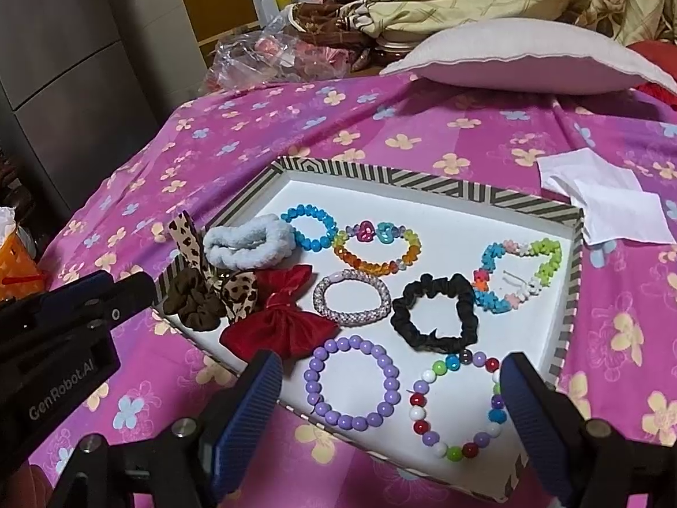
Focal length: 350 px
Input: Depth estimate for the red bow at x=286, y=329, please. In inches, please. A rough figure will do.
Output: Around 10in.
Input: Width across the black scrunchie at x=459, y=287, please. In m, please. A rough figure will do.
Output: I'd put it at 0.06m.
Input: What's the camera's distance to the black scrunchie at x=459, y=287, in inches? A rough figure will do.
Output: 10in from the camera.
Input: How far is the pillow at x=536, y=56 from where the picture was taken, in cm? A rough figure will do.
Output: It's about 37cm away.
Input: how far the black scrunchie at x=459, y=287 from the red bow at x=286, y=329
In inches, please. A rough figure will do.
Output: approx 5in
